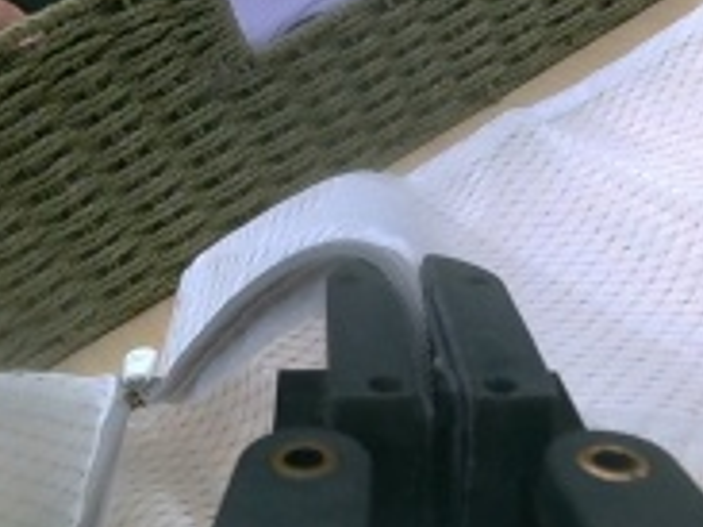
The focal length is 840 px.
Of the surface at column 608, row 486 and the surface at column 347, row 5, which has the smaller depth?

the surface at column 608, row 486

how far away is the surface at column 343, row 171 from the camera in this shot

35.6 centimeters

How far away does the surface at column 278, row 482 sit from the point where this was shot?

6.8 centimeters

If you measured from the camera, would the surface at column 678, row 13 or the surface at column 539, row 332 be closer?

the surface at column 539, row 332

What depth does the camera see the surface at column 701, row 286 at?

25.3 centimeters

